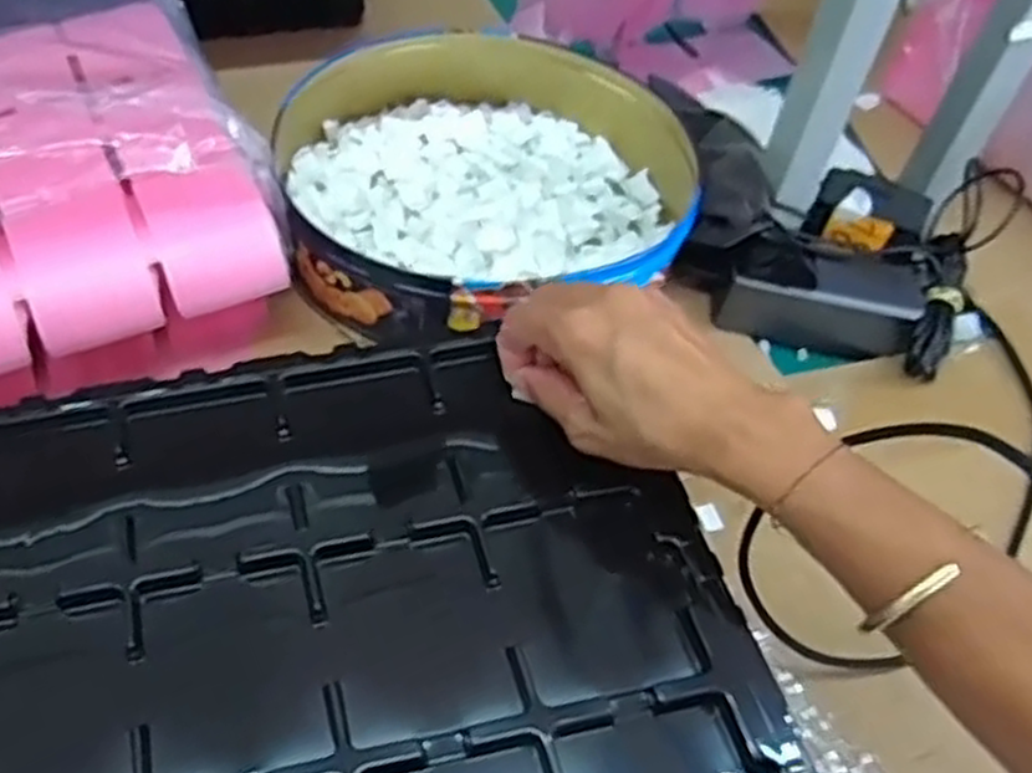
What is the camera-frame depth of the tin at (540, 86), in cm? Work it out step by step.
Edge pixels: (281, 183), (700, 183)
True size parallel to the image plane ≈ 31.1 cm
Size in the image = 700 − 281 = 419 px
Focal length ≈ 940 px
Distance from the camera = focal length × true size ÷ size in the image = 940 × 31.1 ÷ 419 = 69.8 cm
